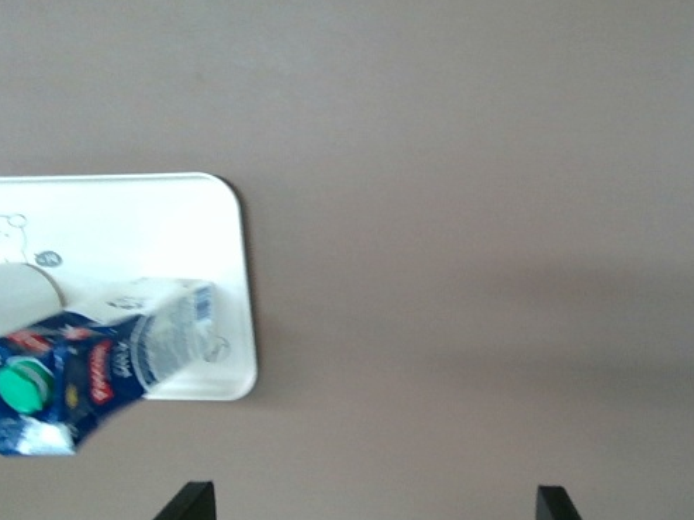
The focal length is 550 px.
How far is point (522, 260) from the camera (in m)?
0.488
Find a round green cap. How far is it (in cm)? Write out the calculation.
Position in the image: (24, 382)
Edge pixels: (7, 367), (45, 405)
Size in the image = √((45 - 7)² + (405 - 367)²) = 54 px
Actual size ≈ 3.3 cm
Depth = focal length × actual size / size in the image = 550 × 3.3 / 54 = 33.6 cm
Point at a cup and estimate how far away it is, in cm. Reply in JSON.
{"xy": [9, 298], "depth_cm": 47.8}
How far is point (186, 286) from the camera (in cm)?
49.2
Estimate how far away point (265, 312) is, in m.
0.523
